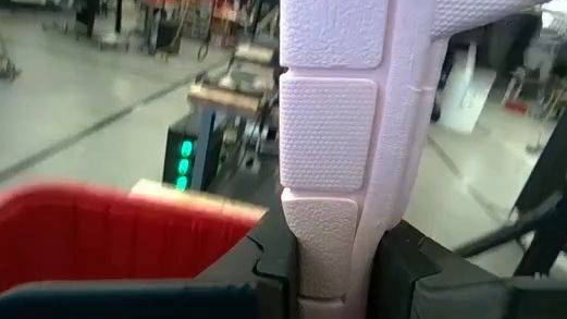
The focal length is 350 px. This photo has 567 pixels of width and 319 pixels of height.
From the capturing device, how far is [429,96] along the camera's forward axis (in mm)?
69

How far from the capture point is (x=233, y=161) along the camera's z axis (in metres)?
2.632

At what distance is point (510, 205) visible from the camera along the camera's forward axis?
321.0 centimetres

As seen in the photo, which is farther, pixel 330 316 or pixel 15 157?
pixel 15 157

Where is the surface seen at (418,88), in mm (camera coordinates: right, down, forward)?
(26, -14, 67)

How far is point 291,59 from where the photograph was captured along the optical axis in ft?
0.223

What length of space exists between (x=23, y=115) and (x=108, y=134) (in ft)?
2.402

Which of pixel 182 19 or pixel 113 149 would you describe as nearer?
pixel 113 149

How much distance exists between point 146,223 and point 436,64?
379 mm

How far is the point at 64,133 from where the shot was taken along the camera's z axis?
2.982 metres

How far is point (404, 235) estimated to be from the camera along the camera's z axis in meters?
0.074

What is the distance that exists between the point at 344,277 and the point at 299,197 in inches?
0.88

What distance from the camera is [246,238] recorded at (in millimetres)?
73

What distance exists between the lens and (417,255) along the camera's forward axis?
66 millimetres

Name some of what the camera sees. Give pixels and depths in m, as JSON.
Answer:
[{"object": "strap", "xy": [329, 244], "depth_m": 0.079}]

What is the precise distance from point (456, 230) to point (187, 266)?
8.708ft

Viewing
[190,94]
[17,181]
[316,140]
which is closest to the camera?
[316,140]

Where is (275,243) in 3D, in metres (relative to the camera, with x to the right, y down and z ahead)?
(-0.001, 0.017, 0.071)
